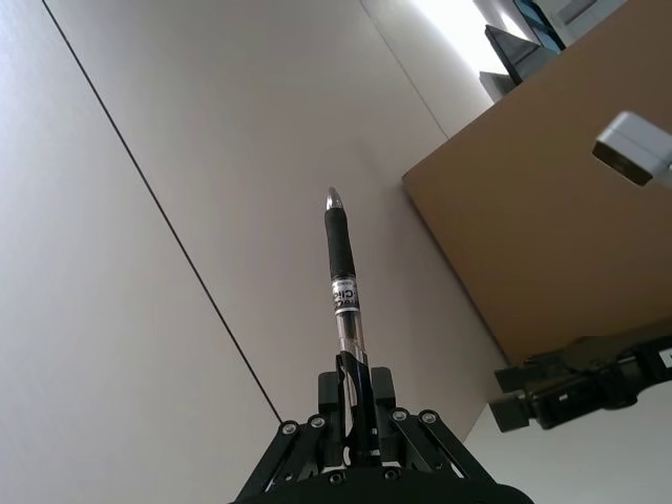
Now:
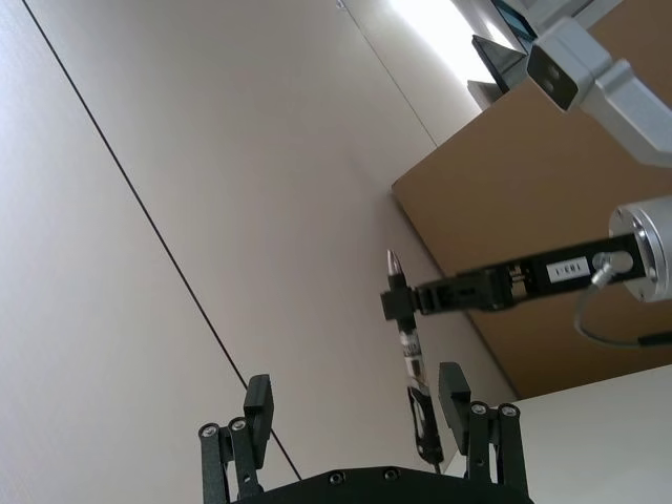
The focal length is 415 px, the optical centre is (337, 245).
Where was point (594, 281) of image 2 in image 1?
moved
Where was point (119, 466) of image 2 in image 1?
[134, 454]
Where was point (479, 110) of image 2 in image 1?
[490, 102]
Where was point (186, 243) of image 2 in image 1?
[198, 235]
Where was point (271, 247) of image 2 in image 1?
[282, 240]
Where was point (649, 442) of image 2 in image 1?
[660, 439]
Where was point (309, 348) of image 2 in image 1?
[319, 340]
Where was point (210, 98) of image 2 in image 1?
[222, 90]
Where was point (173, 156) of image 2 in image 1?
[185, 150]
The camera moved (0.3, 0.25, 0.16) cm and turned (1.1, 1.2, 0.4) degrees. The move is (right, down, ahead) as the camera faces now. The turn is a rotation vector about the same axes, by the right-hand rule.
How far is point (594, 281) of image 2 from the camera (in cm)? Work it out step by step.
Match in image 1: it moved, so can't triangulate
Estimated depth ≈ 22.4 cm
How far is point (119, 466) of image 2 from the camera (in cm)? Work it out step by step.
Match in image 1: (134, 454)
Lens distortion: small
With the camera's turn undone = (134, 454) rotated by (-1.1, -1.2, -0.4) degrees = (123, 468)
Disparity in x = 123 - 119 = 4 px, too small to triangulate
Estimated depth ≈ 41.9 cm
